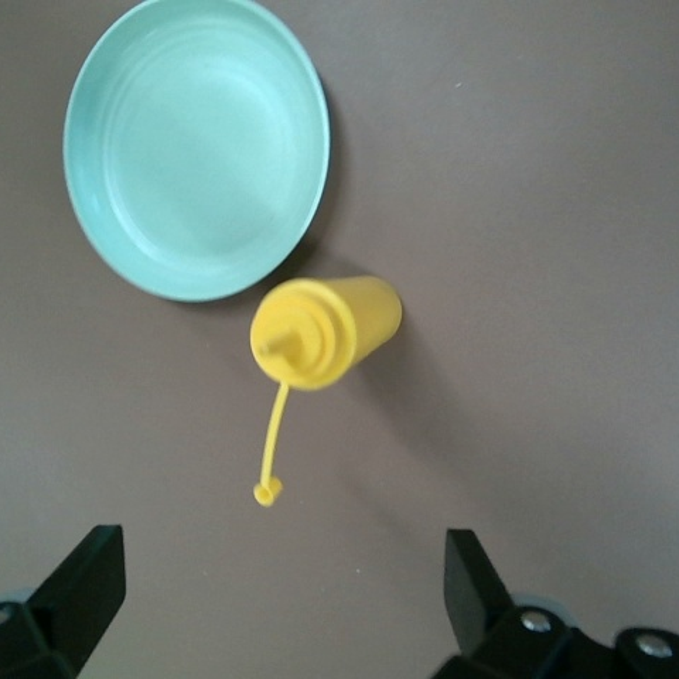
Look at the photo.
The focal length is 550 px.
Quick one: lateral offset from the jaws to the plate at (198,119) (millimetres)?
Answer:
75 millimetres to the left
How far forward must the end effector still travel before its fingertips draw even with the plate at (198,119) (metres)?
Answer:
0.238 metres
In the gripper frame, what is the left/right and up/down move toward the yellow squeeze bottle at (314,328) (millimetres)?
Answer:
7 millimetres to the right; 58 millimetres up
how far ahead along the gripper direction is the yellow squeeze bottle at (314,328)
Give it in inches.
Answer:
2.6 inches
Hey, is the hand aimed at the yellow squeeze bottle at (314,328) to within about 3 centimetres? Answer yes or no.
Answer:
No
